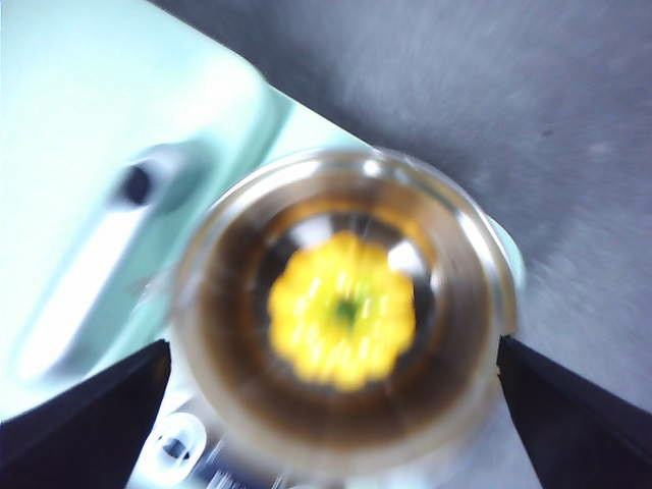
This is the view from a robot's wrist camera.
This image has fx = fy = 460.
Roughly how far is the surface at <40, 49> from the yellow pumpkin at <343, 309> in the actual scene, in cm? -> They're about 21.7 centimetres apart.
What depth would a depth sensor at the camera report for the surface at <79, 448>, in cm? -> The camera is 8.6 centimetres from the surface at <79, 448>.
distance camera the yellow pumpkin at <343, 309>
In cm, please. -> I'd estimate 23.2 centimetres.
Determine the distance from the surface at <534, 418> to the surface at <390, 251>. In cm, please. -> Around 14.0 centimetres, point to point.
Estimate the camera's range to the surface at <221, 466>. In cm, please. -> Approximately 28.4 centimetres.
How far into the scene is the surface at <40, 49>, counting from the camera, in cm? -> Estimated at 25.0 centimetres.
